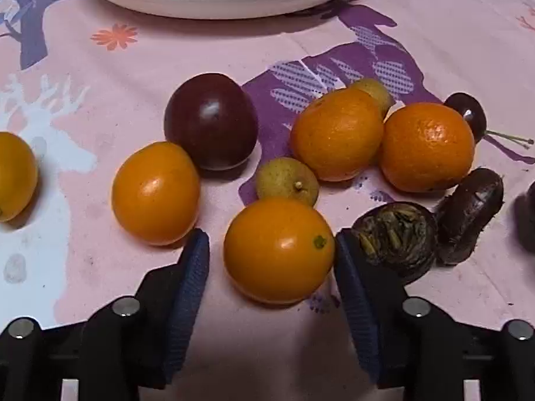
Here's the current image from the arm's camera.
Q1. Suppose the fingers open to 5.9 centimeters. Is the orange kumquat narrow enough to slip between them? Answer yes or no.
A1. yes

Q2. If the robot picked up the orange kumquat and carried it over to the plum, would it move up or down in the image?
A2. up

